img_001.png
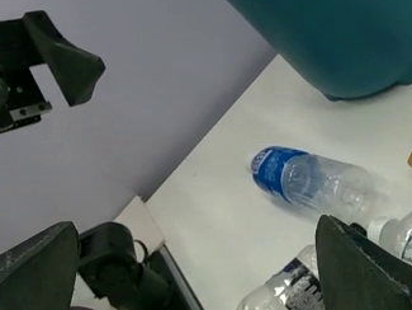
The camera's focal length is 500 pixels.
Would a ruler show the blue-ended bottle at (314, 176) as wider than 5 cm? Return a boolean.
True
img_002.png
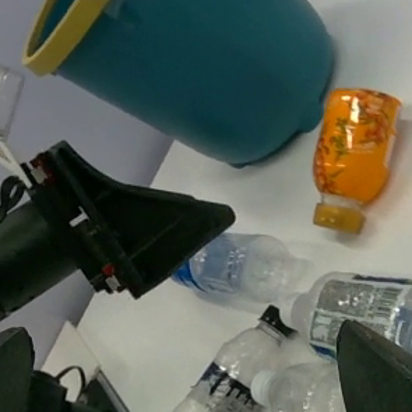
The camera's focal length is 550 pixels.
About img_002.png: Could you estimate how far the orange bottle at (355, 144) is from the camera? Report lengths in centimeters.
Roughly 44.7 cm from the viewpoint.
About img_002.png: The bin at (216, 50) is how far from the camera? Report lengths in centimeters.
Roughly 50.7 cm.
